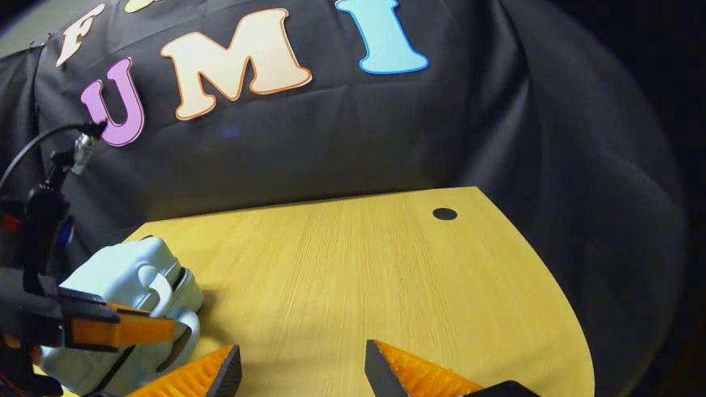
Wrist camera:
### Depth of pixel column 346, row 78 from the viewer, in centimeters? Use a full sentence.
The range from the camera to pixel column 346, row 78 is 59.5 cm.

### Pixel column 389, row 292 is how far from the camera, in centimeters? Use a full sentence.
Measured from the camera, pixel column 389, row 292 is 38.9 cm away.

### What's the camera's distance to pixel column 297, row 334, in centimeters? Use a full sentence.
From where the picture was taken, pixel column 297, row 334 is about 31.7 cm away.

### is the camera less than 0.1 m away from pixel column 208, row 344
no

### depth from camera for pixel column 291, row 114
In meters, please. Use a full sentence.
The depth of pixel column 291, row 114 is 0.617 m.

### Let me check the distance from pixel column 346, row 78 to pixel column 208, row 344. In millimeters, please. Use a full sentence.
distance from pixel column 346, row 78 to pixel column 208, row 344 is roughly 696 mm

